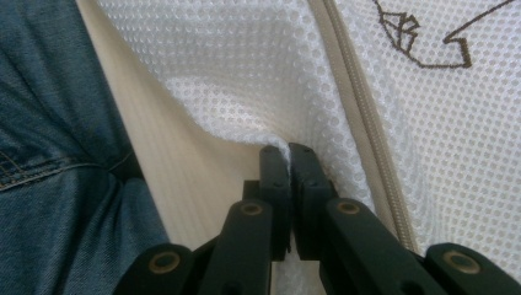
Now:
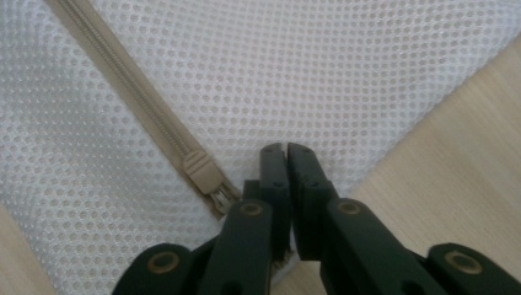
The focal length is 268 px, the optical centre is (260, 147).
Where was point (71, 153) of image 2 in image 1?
hidden
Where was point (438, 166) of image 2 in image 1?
out of view
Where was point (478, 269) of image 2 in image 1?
on the gripper
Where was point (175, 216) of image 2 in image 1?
hidden
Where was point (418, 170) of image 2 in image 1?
out of view
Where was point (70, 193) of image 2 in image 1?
hidden
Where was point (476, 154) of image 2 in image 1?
out of view
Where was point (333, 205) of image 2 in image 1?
on the gripper
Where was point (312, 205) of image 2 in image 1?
on the gripper
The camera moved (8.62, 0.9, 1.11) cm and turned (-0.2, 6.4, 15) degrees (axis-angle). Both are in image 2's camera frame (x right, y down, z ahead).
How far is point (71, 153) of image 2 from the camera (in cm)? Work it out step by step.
In image 1: hidden, so can't triangulate
Estimated depth ≈ 9.6 cm
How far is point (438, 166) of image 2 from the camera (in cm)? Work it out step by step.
In image 1: out of view, so can't triangulate
Estimated depth ≈ 12.0 cm
